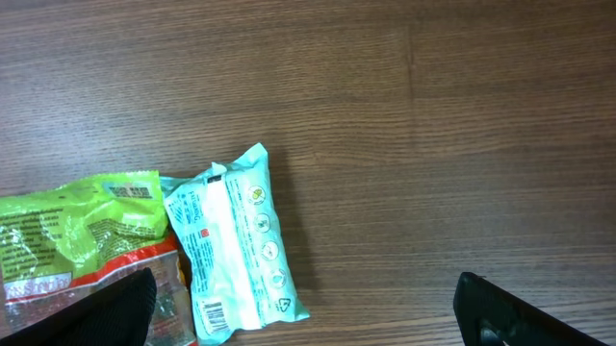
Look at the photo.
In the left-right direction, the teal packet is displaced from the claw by 1.8 inches to the left.
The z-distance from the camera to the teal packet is 8.1 inches.
